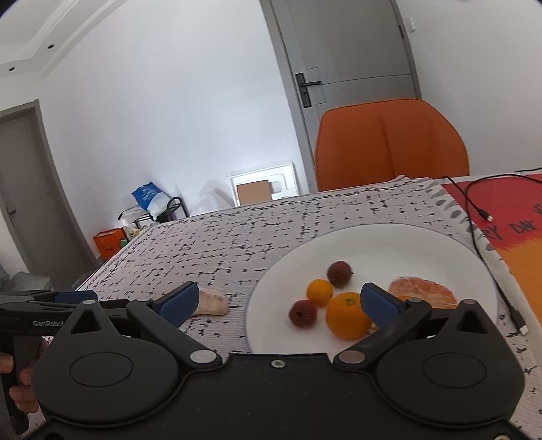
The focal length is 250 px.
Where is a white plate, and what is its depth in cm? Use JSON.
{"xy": [390, 243], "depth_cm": 24.1}
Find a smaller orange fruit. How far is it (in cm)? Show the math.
Position in the image: (319, 292)
Edge pixels: (311, 302), (328, 281)
Apparent span = sqrt((328 - 311)^2 + (302 - 281)^2) = 27 px
Real span ≈ 2.4 cm
Depth = focal length * real span / apparent span = 250 * 2.4 / 27 = 22.2 cm
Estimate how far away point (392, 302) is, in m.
0.093
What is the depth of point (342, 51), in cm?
126.8
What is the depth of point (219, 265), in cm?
33.4
